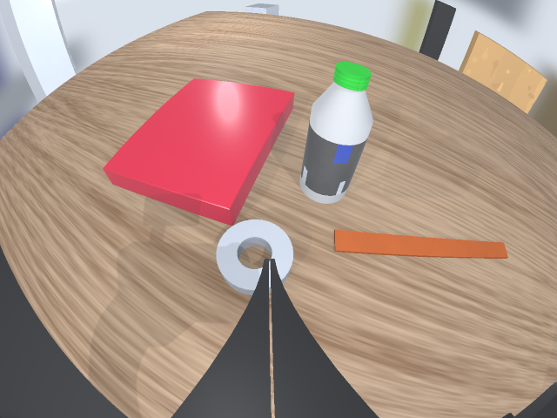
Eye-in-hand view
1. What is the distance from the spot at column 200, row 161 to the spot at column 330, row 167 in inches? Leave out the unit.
5.5
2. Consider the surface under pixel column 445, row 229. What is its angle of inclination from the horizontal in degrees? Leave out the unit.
0
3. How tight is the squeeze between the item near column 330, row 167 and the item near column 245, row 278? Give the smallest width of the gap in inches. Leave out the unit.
2.4
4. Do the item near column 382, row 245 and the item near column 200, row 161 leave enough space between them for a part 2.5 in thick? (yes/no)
Yes
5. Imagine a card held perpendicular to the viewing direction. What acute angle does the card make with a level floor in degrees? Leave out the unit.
34
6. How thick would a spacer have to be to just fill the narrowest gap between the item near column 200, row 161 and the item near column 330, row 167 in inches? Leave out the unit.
1.9
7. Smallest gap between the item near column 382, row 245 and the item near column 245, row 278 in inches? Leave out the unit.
1.8
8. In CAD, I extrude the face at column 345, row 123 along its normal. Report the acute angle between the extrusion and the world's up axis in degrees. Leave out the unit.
61
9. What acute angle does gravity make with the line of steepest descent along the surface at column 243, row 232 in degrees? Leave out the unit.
90
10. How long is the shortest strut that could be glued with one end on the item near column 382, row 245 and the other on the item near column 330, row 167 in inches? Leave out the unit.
1.4
